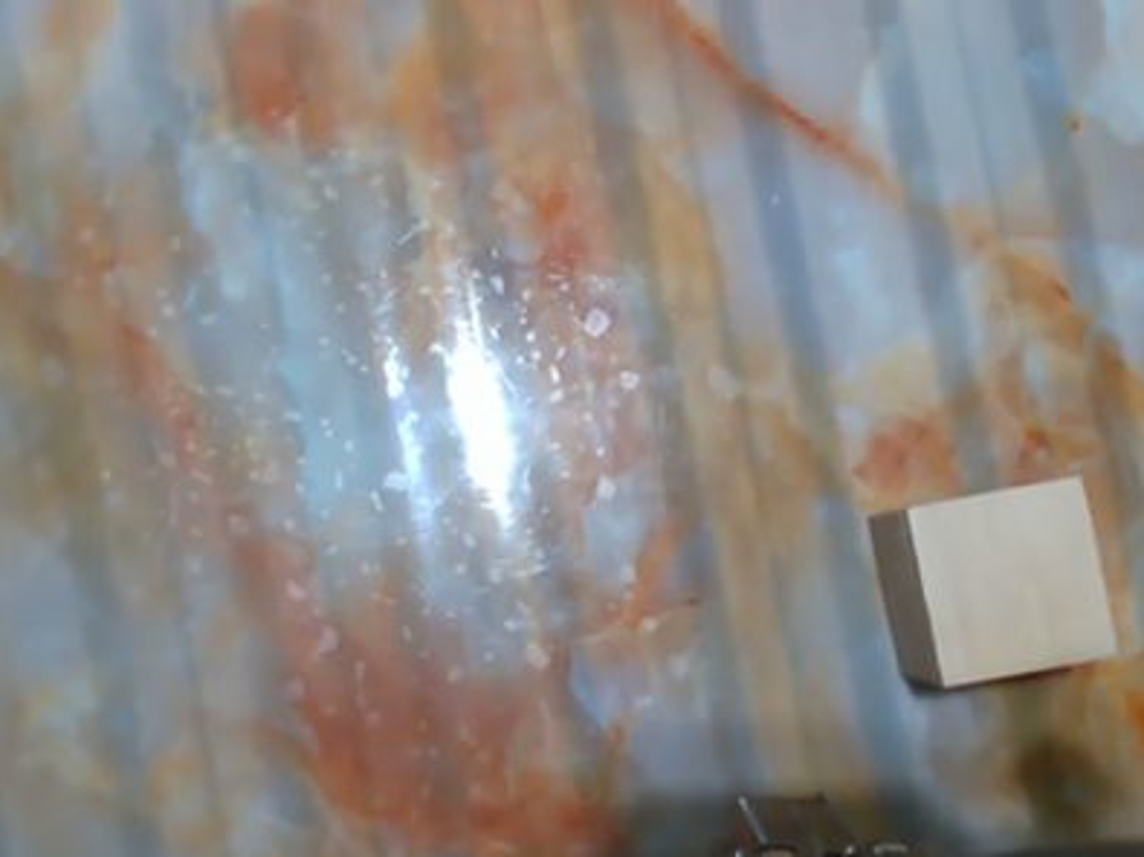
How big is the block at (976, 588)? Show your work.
Real size ~ 5.9 cm
Opposite edges: (887, 606), (1098, 565)
Size in the image = sqrt((1098 - 887)**2 + (606 - 565)**2) = 215 px
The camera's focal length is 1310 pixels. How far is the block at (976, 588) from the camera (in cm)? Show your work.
Depth = focal length * real size / size in the image = 1310 * 5.9 / 215 = 35.9 cm
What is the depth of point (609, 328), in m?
0.407
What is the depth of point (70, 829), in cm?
39.6
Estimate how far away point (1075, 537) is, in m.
0.357
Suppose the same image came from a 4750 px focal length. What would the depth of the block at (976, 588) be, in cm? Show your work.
Depth = focal length * real size / size in the image = 4750 * 5.9 / 215 = 130.3 cm
